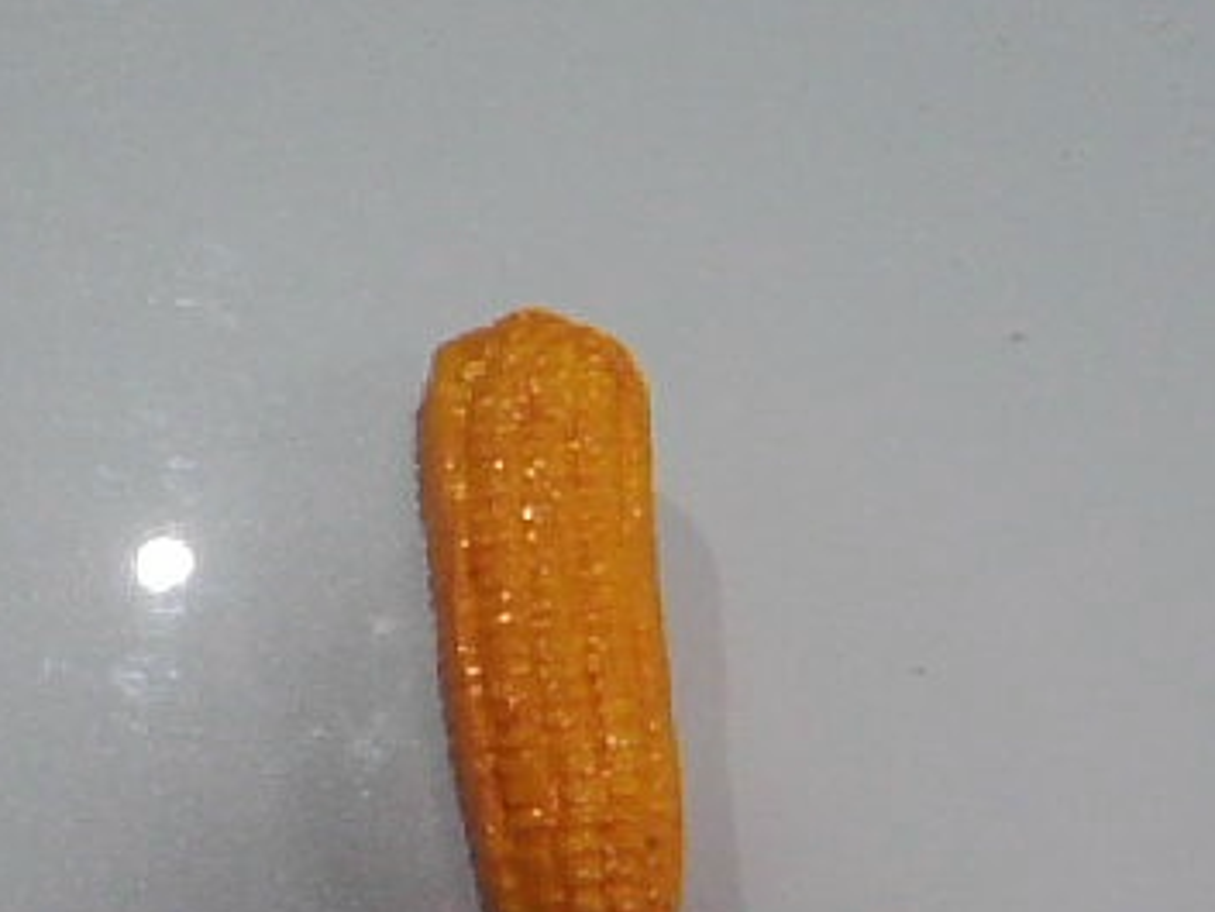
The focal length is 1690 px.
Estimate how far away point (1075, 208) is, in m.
0.387
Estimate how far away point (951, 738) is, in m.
0.330
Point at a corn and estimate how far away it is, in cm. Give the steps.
Pixel: (542, 400)
Opposite edges: (441, 680), (664, 662)
Size in pixels = sqrt((664 - 441)^2 + (680 - 662)^2) = 224 px
Real size ≈ 3.9 cm
Distance = focal length * real size / size in pixels = 1690 * 3.9 / 224 = 29.4 cm
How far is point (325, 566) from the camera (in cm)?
34.6
